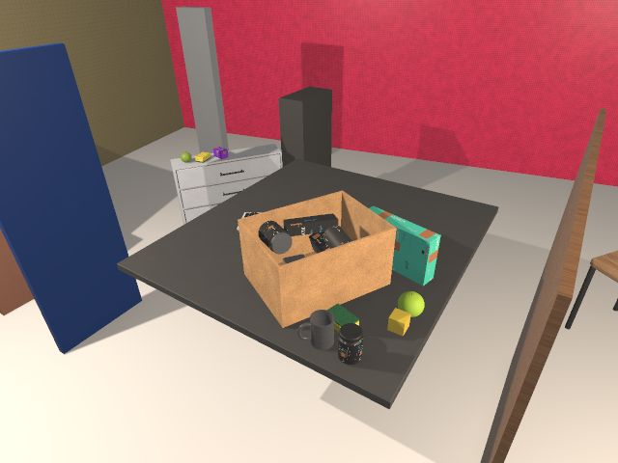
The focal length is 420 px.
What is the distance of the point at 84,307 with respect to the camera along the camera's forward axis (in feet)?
7.431

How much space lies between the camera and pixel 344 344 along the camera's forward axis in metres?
1.072

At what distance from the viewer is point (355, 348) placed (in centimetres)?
107.4

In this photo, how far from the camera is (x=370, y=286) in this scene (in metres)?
1.347

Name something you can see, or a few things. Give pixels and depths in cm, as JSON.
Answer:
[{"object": "block", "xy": [399, 321], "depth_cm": 117.6}, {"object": "mug", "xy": [320, 334], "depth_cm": 112.3}, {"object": "jar", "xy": [275, 237], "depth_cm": 127.6}, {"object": "box", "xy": [309, 224], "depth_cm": 135.1}]

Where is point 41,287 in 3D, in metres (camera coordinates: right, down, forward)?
(-1.304, 0.275, 2.032)

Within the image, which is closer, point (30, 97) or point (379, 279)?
point (379, 279)

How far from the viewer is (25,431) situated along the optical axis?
1.868 m

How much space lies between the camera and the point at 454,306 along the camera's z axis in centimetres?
251.0

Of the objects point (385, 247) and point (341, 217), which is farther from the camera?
point (341, 217)

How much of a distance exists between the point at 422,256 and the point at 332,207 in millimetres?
365

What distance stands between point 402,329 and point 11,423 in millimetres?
1872

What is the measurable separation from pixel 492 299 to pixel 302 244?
1.593 meters

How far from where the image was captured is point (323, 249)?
1355mm

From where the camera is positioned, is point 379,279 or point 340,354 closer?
point 340,354

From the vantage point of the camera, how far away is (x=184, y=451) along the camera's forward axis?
1.776m

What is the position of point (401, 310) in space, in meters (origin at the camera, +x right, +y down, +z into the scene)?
(0.269, 0.229, 1.216)

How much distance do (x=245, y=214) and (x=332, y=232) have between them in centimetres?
59.4
